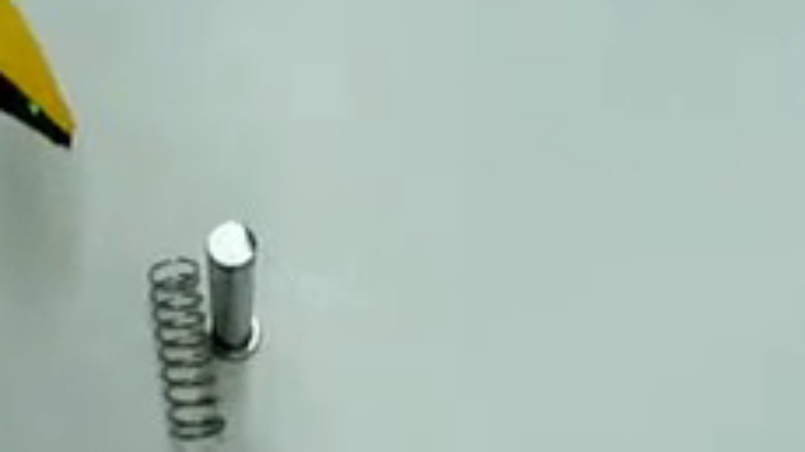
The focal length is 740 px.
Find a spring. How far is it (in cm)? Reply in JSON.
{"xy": [176, 285], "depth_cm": 22.1}
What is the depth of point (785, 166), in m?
0.274
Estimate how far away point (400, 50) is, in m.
0.271
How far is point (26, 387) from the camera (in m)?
0.207
